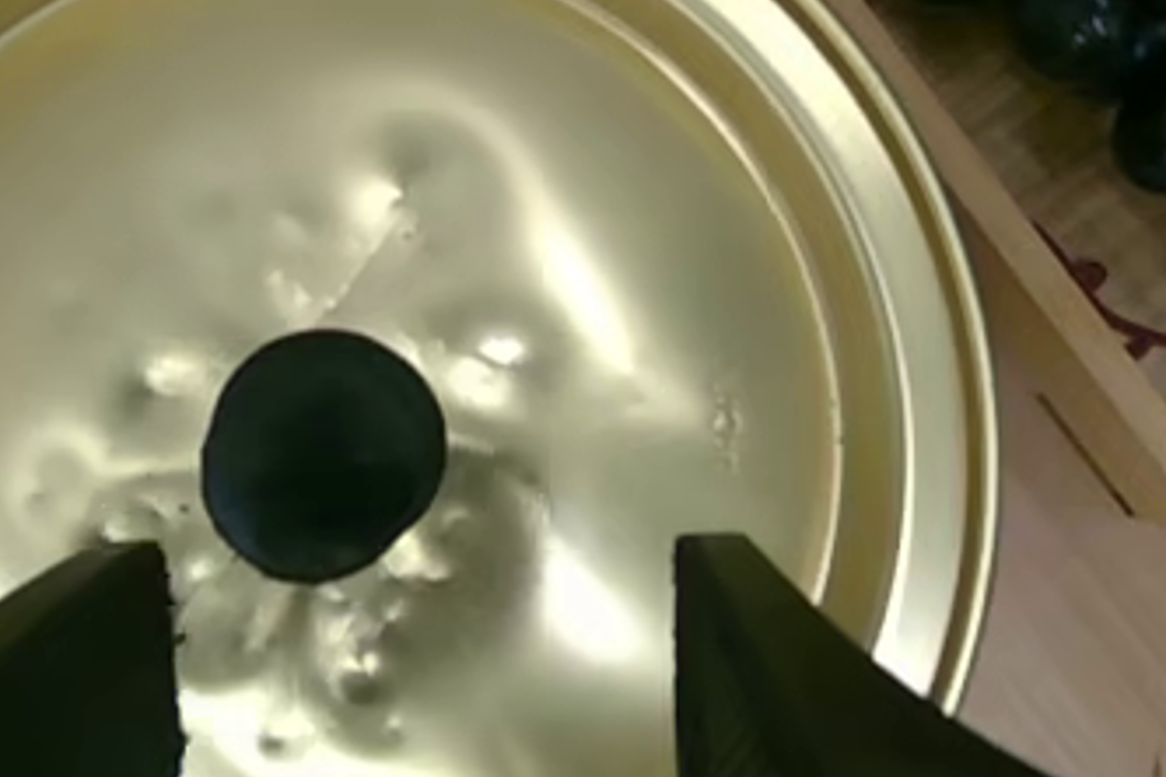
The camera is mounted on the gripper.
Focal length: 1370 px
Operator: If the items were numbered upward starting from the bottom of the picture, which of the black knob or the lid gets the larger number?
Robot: the lid
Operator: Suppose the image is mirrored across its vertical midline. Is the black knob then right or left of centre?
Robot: right
